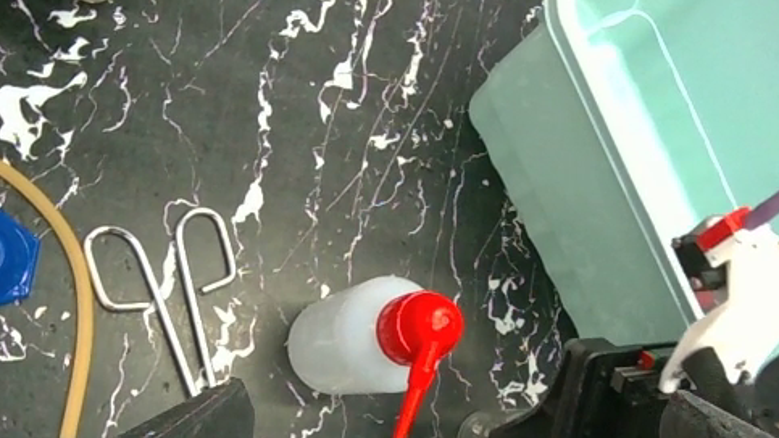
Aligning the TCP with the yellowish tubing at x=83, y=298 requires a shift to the left.
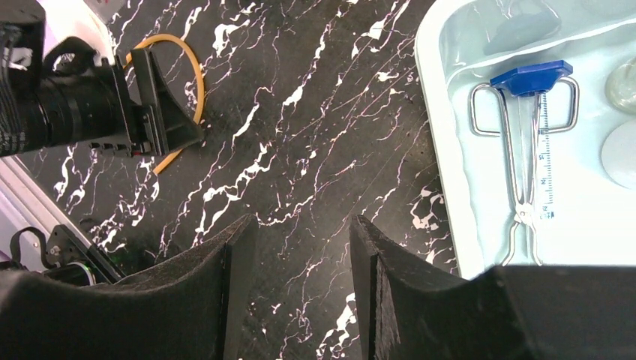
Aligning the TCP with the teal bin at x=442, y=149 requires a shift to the right.
